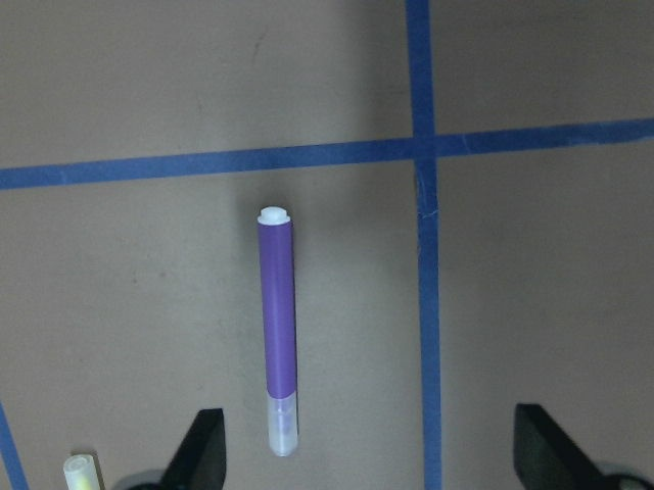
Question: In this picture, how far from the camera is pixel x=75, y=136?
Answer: Pixel x=75, y=136 appears at a camera distance of 224 millimeters.

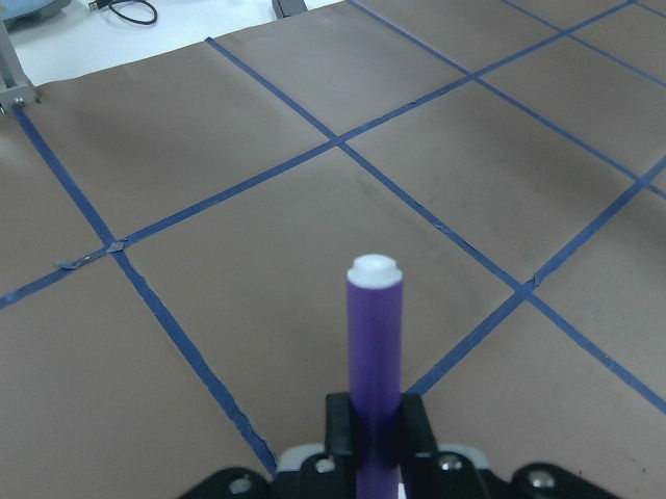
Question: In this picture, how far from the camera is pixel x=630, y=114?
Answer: Pixel x=630, y=114 appears at a camera distance of 603 millimeters.

